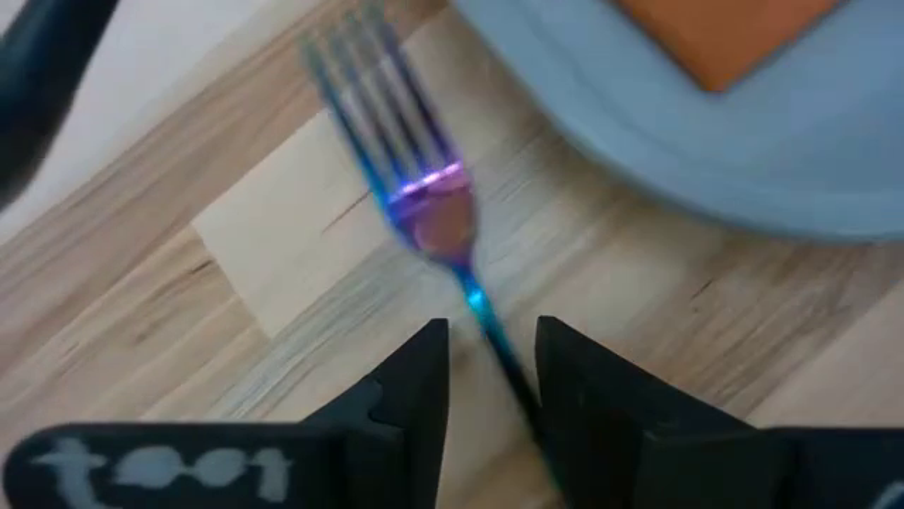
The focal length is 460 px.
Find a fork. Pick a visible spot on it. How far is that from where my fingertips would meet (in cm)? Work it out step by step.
Where the fingertips would meet: pixel (497, 339), depth ≈ 11.0 cm
Fork: pixel (410, 184), depth ≈ 12.1 cm
Forward = object depth - fingertip depth = 12.1 - 11.0 = 1.1 cm
Right of the fingertips ≈ -2.2 cm
Down from the fingertips ≈ -3.9 cm
Total distance = sqrt(forward^2 + right^2 + down^2) = sqrt(1.1^2 + (-2.2)^2 + (-3.9)^2) = 4.6 cm
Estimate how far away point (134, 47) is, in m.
0.147
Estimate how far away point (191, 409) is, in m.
0.120
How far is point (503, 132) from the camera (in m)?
0.125
